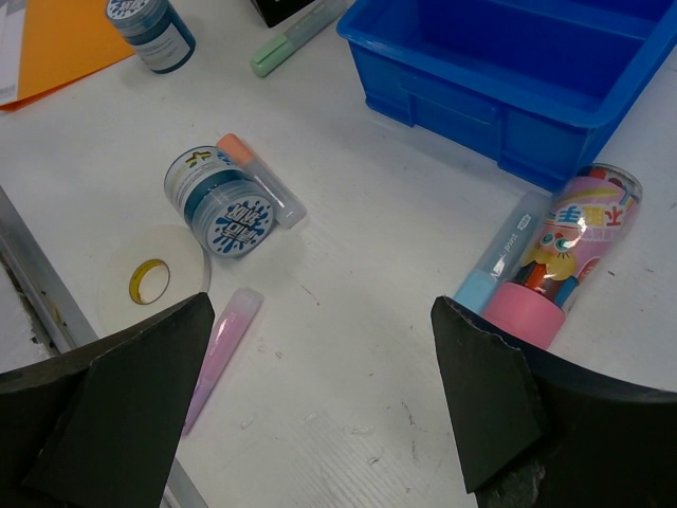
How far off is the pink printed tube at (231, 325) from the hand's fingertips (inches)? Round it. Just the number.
8
